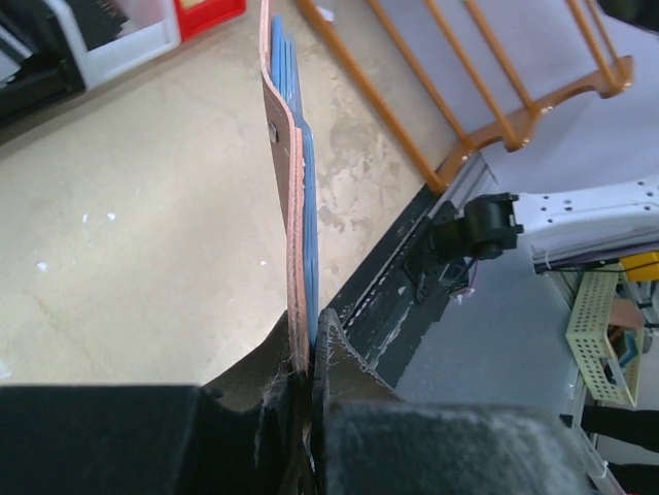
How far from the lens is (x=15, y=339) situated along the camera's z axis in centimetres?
31.2

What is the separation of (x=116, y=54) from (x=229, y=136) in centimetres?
14.1

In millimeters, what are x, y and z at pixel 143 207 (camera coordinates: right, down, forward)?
(-191, -43, 398)

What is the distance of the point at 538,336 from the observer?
0.838m

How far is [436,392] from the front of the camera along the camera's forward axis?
596mm

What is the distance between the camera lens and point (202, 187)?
1.454 ft

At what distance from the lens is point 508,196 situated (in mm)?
554

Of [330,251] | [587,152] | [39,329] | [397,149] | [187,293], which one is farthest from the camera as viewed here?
[587,152]

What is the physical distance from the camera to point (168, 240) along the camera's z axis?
15.96 inches

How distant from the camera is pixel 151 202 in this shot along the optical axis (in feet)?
1.325

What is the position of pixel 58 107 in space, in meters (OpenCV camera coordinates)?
(-0.258, -0.133, 0.369)

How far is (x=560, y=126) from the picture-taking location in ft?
2.425

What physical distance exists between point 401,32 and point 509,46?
196 millimetres

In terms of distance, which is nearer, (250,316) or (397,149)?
(250,316)

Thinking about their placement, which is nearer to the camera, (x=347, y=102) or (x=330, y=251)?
(x=330, y=251)

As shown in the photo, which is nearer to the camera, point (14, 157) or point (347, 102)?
point (14, 157)

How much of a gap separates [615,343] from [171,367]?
39.97 inches

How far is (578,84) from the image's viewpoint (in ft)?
2.048

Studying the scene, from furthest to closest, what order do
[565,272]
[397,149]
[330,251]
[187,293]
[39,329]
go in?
[565,272] → [397,149] → [330,251] → [187,293] → [39,329]

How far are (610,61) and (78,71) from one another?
71.1 centimetres

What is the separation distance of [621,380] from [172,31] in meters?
1.050

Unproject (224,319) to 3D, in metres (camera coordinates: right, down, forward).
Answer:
(-0.116, 0.072, 0.425)

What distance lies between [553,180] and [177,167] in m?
0.719
